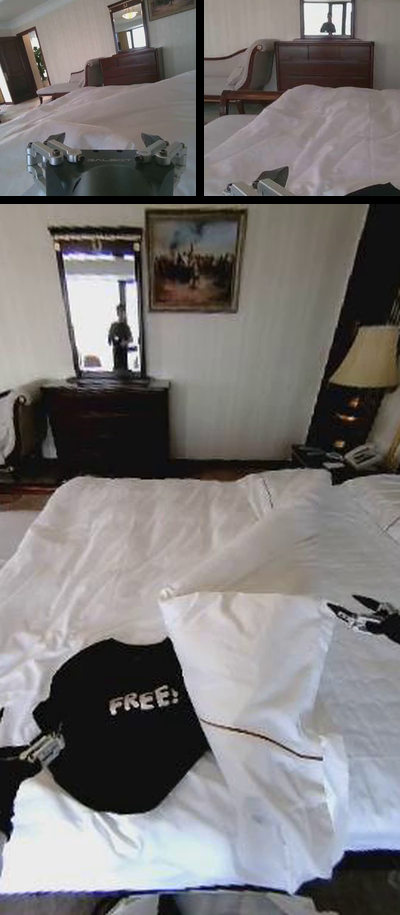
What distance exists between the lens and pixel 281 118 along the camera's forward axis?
1110mm

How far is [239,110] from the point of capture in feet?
10.70

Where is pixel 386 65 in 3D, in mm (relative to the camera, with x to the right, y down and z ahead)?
(1102, -426, 3522)

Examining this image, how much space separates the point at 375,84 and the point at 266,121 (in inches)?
109.68

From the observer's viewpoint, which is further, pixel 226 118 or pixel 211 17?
pixel 211 17

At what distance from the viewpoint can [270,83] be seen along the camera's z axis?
148.39 inches

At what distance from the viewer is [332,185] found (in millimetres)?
629

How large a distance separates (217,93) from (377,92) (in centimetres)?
211.9

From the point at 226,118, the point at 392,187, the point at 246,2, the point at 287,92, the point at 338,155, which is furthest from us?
the point at 246,2

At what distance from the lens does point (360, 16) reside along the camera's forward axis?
11.352ft

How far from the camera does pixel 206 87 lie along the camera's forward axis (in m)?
3.28

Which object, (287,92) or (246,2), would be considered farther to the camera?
(246,2)

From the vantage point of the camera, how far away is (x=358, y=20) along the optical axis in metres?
3.48

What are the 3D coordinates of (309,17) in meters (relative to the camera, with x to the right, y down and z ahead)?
(0.100, -1.009, 3.560)

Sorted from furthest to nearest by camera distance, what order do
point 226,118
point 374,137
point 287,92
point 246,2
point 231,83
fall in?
point 246,2
point 231,83
point 226,118
point 287,92
point 374,137

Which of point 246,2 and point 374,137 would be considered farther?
point 246,2

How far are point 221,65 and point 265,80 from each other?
26.97 inches

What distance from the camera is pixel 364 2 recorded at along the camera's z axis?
3.41 m

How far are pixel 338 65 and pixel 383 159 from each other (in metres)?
2.50

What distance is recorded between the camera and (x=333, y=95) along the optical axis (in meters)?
1.53

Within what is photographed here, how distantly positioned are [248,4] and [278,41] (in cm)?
78.9

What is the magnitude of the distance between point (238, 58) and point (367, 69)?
1.70 metres

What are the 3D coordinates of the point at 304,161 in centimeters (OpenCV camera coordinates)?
(0.8, 17.8, 77.1)
